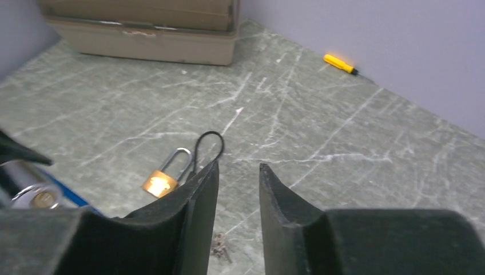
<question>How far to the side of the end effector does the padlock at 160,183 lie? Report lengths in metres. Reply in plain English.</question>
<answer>Lining my fingers up with the padlock at 160,183 takes a sideways move of 0.164 meters to the left.</answer>
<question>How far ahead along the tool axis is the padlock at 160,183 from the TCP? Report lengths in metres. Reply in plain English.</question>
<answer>The axial distance from the jaws to the padlock at 160,183 is 0.161 meters.</answer>
